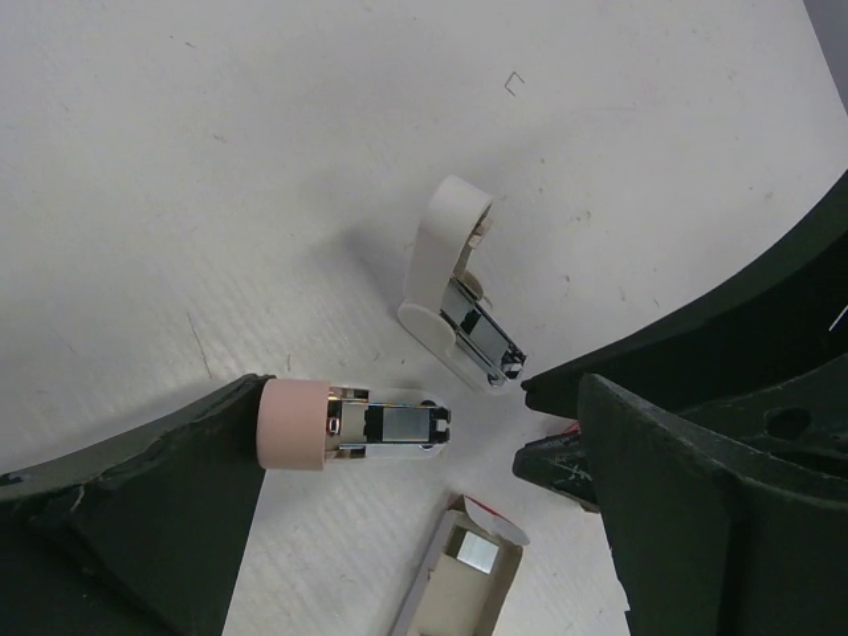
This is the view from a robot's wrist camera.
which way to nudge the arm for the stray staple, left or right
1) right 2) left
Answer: 1) right
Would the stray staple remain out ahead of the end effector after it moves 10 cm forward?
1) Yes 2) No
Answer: 1) Yes
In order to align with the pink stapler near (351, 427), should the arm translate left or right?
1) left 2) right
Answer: 1) left
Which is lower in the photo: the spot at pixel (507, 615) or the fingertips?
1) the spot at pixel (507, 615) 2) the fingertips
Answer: 1) the spot at pixel (507, 615)
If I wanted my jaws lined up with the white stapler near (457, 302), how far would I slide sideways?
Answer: 1.2 cm to the right
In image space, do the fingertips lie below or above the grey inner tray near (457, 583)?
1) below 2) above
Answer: 2) above
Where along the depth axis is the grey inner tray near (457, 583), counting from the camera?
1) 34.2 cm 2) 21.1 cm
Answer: 2) 21.1 cm
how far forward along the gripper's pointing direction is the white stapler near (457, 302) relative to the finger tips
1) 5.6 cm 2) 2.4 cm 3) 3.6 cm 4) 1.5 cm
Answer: 1) 5.6 cm
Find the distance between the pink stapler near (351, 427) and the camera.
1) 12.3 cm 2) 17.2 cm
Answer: 2) 17.2 cm
